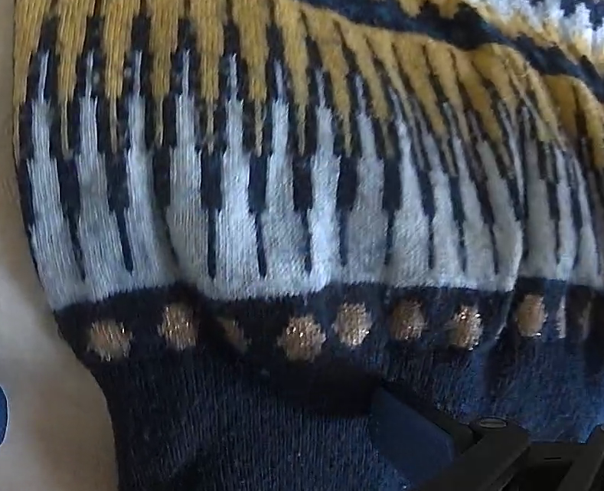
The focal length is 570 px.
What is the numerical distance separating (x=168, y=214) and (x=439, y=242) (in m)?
0.072

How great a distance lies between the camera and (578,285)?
0.555ft

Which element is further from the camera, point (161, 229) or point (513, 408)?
point (513, 408)

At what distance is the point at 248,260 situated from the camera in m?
0.130

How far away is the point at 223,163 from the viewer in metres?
0.131

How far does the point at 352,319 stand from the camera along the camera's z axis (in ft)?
0.460

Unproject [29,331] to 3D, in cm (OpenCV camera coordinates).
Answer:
(-6.3, 2.0, 12.1)

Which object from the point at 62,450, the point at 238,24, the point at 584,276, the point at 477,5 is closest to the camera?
the point at 62,450

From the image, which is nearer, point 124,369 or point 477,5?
point 124,369

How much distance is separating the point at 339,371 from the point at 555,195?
0.093 metres

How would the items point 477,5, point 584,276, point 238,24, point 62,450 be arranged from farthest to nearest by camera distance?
point 477,5 > point 584,276 > point 238,24 > point 62,450

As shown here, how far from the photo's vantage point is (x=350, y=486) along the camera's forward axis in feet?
0.455

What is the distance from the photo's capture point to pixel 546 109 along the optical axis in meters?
0.187

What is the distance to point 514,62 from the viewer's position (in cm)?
18.8

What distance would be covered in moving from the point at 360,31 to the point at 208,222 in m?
0.082

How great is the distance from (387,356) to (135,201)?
7.4 cm

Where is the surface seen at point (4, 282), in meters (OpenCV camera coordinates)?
(-0.069, 0.009, 0.119)

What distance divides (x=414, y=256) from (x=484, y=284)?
0.98 inches

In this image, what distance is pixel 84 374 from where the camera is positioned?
0.125 metres

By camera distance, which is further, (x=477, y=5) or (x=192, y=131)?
(x=477, y=5)

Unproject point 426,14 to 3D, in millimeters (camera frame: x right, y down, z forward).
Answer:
(48, -82, 191)

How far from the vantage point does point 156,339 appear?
0.127 meters

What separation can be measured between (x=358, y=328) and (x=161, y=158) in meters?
0.063
